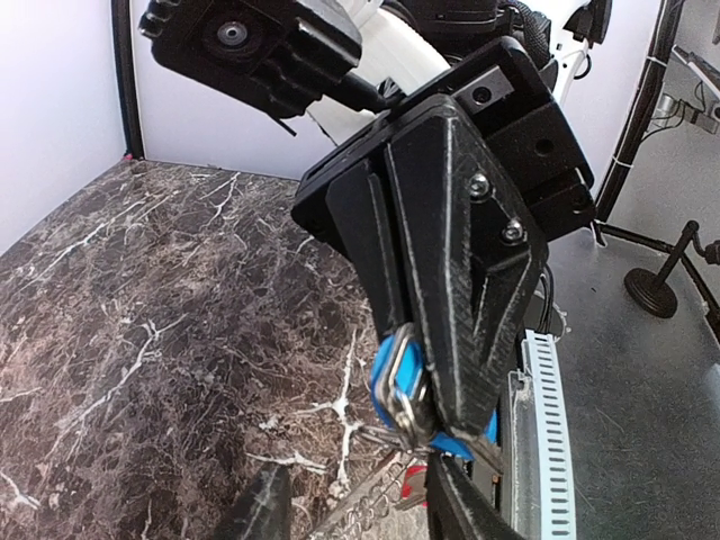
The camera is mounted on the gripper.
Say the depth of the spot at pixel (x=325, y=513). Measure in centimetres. 27.0 centimetres
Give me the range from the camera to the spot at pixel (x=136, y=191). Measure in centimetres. 62.0 centimetres
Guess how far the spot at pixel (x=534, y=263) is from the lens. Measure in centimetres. 11.3 centimetres
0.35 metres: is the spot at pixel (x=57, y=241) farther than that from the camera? yes
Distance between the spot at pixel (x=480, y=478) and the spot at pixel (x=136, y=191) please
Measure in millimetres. 686 millimetres
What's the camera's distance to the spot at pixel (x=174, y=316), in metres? 0.413 metres
